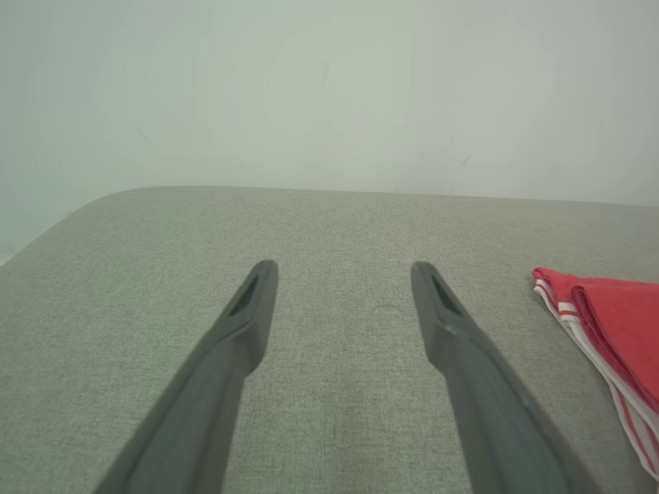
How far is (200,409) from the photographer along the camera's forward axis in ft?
0.208

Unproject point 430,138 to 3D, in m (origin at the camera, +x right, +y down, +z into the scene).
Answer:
(0.183, -0.197, 0.595)

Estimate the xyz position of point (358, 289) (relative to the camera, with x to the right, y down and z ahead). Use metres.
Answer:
(0.023, 0.033, 0.268)

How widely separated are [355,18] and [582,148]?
0.477 metres

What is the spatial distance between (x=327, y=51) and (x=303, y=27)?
0.165ft

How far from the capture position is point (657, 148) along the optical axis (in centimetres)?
60.1

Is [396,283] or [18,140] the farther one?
[18,140]

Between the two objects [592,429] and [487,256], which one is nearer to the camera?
[592,429]

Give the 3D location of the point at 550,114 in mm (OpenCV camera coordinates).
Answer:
(392, -234, 571)

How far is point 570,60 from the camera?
524 mm

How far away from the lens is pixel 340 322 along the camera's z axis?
240mm

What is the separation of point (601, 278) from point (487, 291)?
9.5 cm

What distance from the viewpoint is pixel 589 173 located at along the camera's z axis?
24.79 inches

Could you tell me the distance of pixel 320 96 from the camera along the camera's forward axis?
0.556 m

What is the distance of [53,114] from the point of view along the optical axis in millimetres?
569

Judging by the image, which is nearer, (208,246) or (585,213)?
(208,246)

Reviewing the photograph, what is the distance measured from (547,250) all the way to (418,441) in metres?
0.246

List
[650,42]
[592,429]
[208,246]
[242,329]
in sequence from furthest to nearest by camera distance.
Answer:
[650,42], [208,246], [592,429], [242,329]

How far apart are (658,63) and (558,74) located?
176mm

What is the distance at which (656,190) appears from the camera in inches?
25.47

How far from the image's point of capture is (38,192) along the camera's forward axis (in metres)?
0.647

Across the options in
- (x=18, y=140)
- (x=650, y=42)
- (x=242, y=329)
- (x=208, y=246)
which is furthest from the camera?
(x=18, y=140)

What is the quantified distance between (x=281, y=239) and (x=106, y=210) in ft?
0.805
